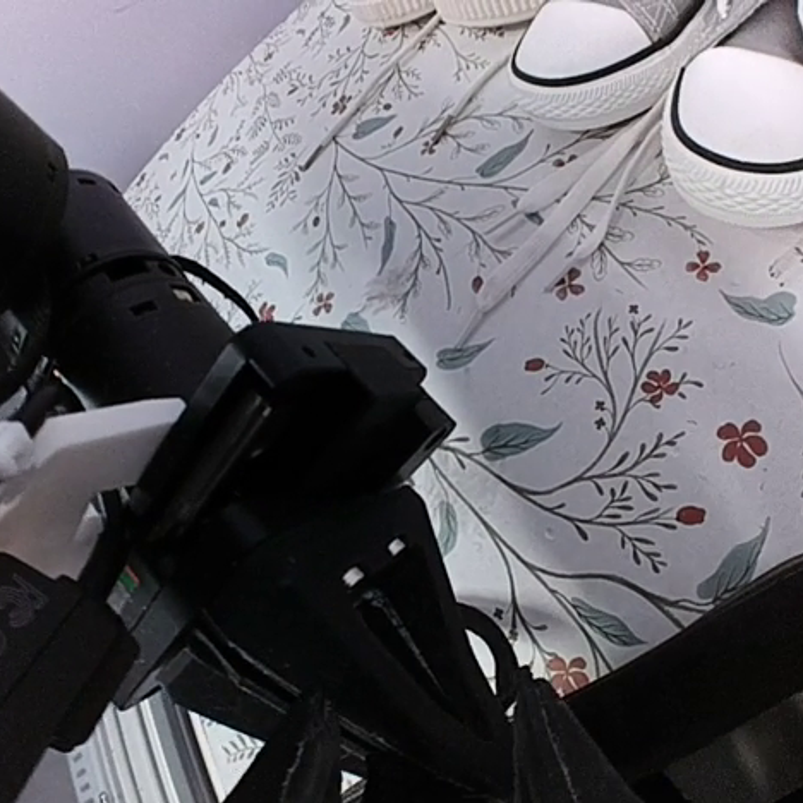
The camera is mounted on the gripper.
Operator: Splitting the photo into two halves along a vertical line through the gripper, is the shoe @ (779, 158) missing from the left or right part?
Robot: left
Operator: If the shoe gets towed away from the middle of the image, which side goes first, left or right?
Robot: right
